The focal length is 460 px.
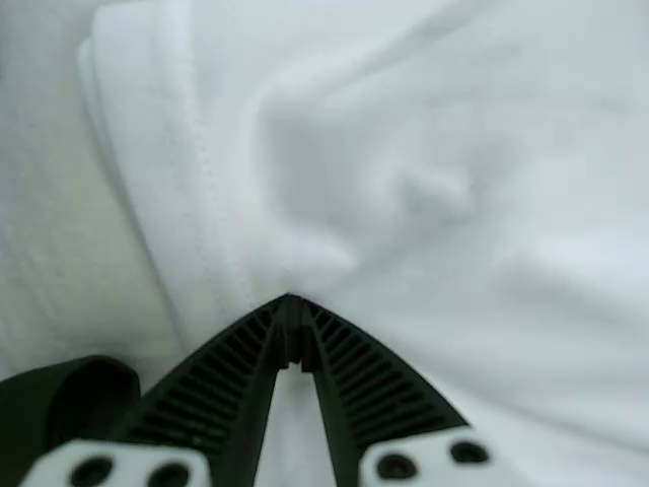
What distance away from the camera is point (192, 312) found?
0.132m

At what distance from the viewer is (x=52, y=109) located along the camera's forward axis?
10.5 cm

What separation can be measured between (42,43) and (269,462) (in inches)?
5.01

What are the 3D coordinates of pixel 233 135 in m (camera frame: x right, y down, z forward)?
(-0.026, -0.031, 0.130)

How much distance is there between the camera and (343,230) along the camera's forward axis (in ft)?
0.387

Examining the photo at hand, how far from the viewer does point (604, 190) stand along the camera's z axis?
122 millimetres

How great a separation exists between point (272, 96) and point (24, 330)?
9.2cm

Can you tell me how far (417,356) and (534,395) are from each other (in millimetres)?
34

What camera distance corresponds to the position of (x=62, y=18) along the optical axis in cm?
10.4

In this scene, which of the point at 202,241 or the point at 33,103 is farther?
the point at 202,241

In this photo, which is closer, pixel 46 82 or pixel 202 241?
pixel 46 82

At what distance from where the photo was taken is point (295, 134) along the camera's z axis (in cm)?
11.2

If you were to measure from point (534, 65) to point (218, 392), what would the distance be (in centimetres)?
10.9

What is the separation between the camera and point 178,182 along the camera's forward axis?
130 mm

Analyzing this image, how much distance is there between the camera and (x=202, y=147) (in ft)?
0.422

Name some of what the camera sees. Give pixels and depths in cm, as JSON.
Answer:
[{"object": "white shirt", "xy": [426, 184], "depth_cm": 11.4}]

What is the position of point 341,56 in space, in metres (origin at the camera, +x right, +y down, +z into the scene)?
(0.004, -0.047, 0.115)
